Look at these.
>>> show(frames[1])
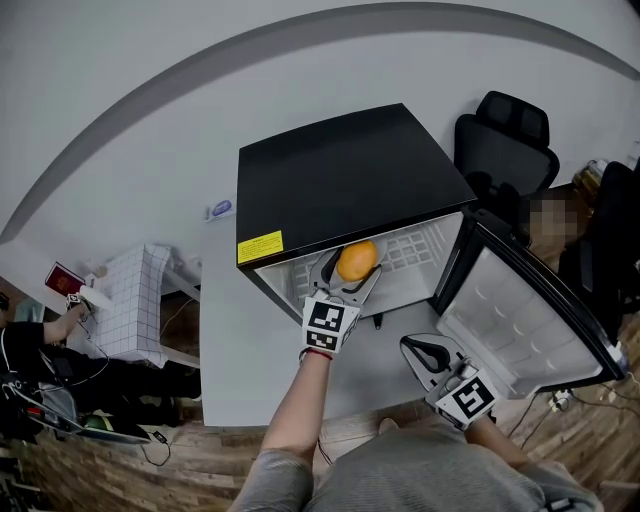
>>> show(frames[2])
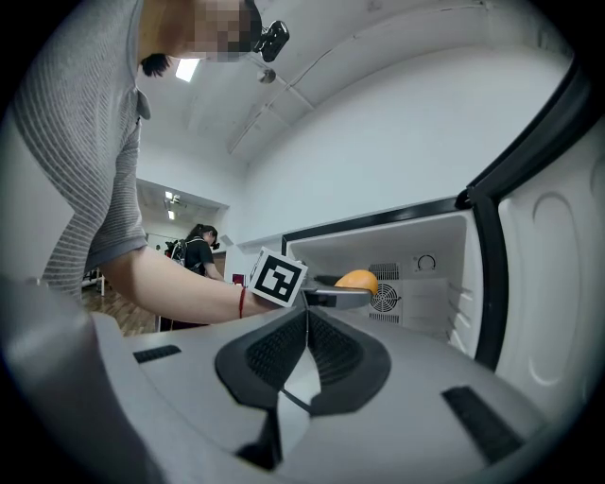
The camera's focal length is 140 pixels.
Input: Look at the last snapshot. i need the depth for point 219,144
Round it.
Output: 2.1 m.
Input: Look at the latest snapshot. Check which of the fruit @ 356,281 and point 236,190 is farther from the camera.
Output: Point 236,190.
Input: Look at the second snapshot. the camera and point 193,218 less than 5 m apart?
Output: Yes.
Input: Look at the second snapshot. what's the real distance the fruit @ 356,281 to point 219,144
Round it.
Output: 3.0 m.
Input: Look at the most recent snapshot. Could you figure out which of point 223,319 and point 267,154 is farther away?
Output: Point 267,154.
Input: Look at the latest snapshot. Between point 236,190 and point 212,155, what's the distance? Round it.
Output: 0.8 m.
